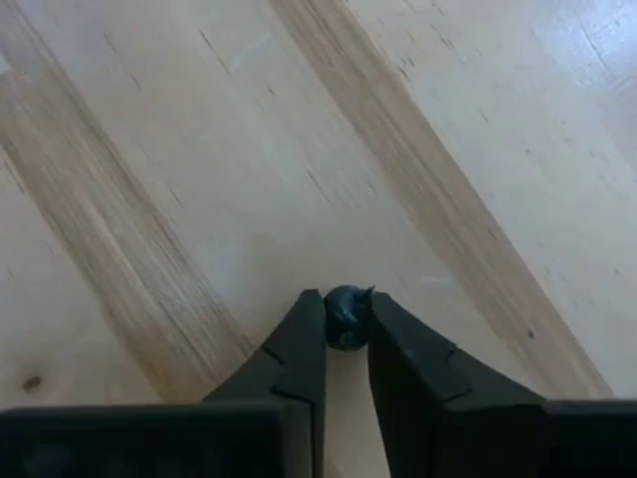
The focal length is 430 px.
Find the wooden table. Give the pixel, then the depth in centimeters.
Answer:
(132,159), 10.8 centimeters

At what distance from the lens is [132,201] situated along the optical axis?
10.7 cm

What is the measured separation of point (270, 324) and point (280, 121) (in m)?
0.052

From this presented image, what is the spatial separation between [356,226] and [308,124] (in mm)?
29

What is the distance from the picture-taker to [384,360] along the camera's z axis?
8.4 centimetres

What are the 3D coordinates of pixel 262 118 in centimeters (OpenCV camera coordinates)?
(-1.5, -3.1, 11.2)

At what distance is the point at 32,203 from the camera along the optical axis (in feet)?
0.342

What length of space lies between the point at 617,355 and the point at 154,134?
0.443 ft

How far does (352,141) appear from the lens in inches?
4.49

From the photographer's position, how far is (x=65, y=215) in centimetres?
10.5

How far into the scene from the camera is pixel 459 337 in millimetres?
113

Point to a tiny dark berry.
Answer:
(345, 316)

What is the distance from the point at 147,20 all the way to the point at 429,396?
11.1 cm

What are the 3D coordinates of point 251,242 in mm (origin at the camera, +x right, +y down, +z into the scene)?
(-17, 1, 109)

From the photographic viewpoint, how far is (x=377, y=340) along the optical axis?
8.8 cm

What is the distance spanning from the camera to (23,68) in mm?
107
